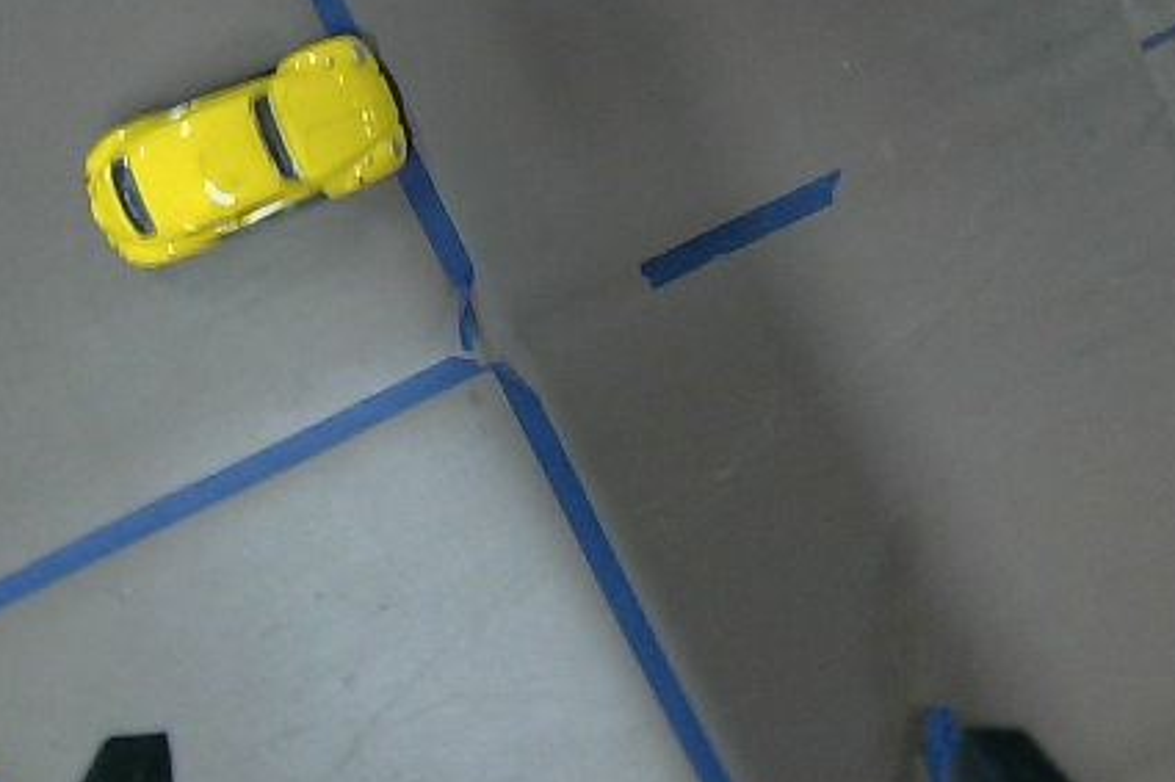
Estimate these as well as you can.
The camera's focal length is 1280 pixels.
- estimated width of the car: 42 millimeters
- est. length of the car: 107 millimeters
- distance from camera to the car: 404 millimeters
